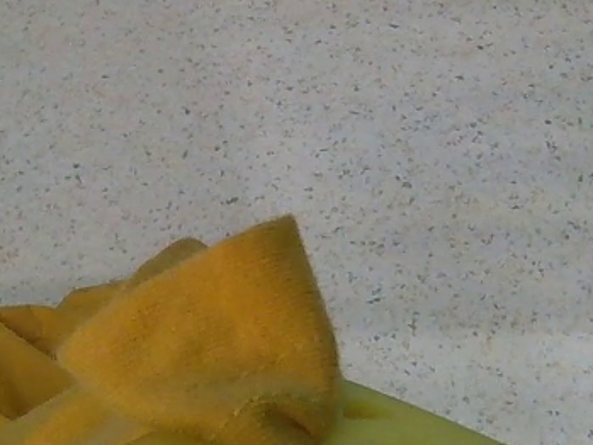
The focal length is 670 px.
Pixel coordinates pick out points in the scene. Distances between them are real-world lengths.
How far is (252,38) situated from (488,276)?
0.220 m

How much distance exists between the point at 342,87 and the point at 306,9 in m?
0.072

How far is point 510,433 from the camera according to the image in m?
0.317

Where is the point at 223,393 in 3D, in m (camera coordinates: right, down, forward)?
(-0.009, 0.020, 0.081)

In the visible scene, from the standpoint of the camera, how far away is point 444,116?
0.392 meters

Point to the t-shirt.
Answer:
(214,345)

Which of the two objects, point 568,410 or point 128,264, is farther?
point 128,264

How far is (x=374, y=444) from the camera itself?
0.074m

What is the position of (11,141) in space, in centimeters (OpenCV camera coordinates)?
(-18.9, -5.4, 43.7)

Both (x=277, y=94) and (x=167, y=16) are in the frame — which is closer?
(x=277, y=94)

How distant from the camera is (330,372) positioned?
3.29 inches

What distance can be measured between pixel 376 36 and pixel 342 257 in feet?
0.506

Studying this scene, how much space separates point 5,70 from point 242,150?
0.195 metres

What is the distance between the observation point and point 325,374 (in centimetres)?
8.3

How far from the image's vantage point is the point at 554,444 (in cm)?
31.2

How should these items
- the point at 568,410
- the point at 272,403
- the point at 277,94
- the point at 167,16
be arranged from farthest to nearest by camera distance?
the point at 167,16 > the point at 277,94 > the point at 568,410 > the point at 272,403

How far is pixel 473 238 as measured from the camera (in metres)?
0.358

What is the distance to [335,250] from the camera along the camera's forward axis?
36.8 centimetres
